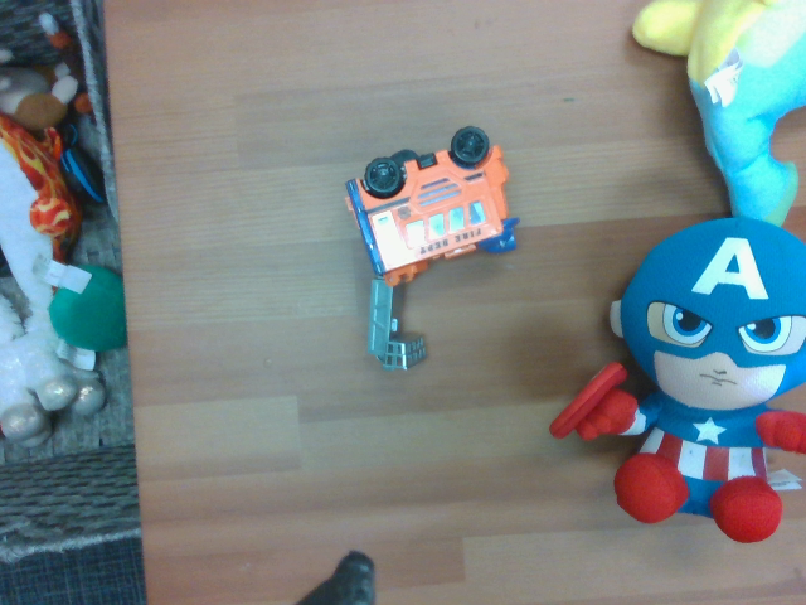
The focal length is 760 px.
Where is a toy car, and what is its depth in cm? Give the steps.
Pixel: (421, 208)
Edges: (362, 232), (506, 182)
Size in pixels = √((506 - 362)² + (232 - 182)²) = 152 px
Real size ≈ 7.6 cm
Depth = focal length × real size / size in pixels = 760 × 7.6 / 152 = 38.0 cm
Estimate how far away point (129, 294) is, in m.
0.414
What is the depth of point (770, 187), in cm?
37.9
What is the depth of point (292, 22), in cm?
41.0
